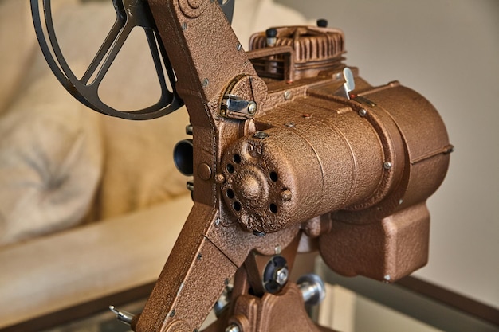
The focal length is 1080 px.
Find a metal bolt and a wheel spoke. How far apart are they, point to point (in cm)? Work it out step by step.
Metal bolt: pixel (312, 289), depth ≈ 92.2 cm
Wheel spoke: pixel (103, 50), depth ≈ 75.4 cm
Offset across the image ≈ 24.2 cm
Depth offset = 92.2 − 75.4 = 16.8 cm
Total distance = √(offset across the image² + depth offset²) = √(24.2² + 16.8²) = 29.5 cm
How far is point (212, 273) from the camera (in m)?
0.80
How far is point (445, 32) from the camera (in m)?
1.13
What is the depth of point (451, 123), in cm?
115.0
